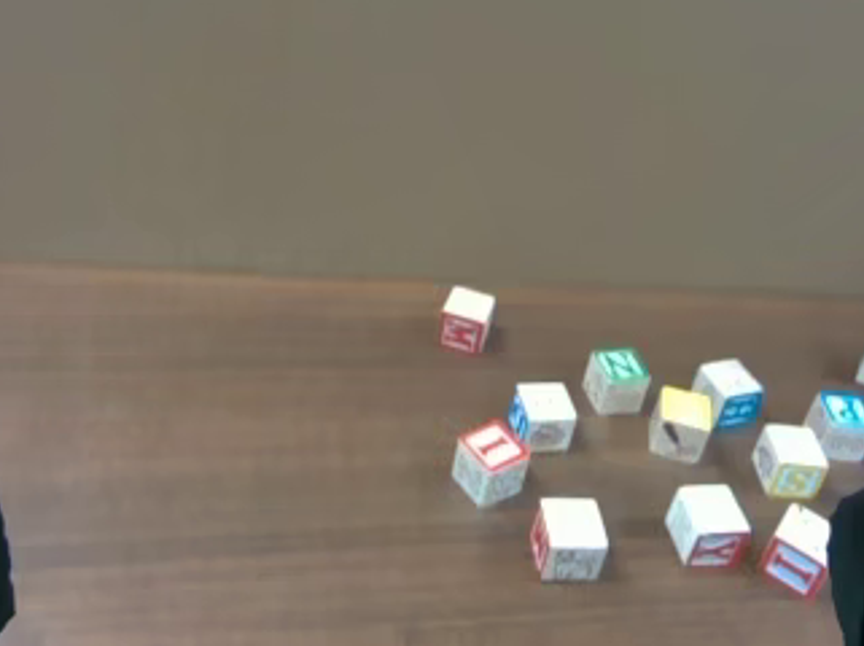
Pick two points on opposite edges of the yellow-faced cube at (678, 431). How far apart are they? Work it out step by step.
Actual size: about 4.1 cm
Edge pixels: (670, 456), (691, 392)
Apparent size = sqrt((691 - 670)^2 + (456 - 392)^2) = 67 px
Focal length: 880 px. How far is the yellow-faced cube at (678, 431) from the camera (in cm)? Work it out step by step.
Depth = focal length * actual size / apparent size = 880 * 4.1 / 67 = 53.9 cm
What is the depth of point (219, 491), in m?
0.472
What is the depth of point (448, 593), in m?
0.436
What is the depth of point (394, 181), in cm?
61.6
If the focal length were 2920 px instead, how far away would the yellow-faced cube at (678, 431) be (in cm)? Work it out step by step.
Depth = focal length * actual size / apparent size = 2920 * 4.1 / 67 = 178.7 cm
